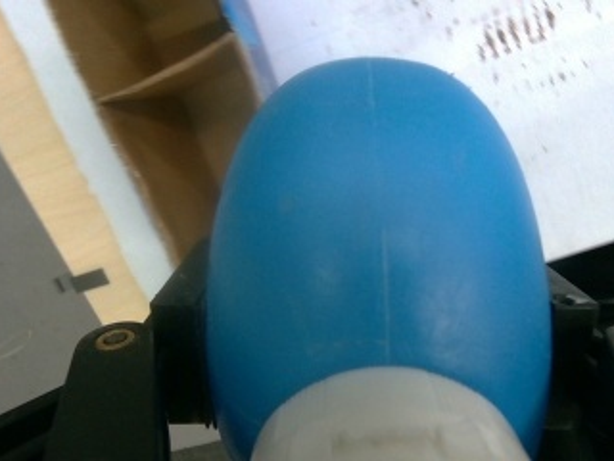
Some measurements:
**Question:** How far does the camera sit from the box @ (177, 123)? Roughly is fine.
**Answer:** It's roughly 15 inches from the lens.

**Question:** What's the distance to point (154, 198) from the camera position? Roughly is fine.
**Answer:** About 11 inches from the camera.

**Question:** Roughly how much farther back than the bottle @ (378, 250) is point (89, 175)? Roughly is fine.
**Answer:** 15 inches more distance.

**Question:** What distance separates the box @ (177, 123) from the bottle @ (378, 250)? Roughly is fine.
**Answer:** Just about 14 inches.

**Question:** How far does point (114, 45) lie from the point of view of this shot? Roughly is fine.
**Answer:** Roughly 12 inches from the viewpoint.

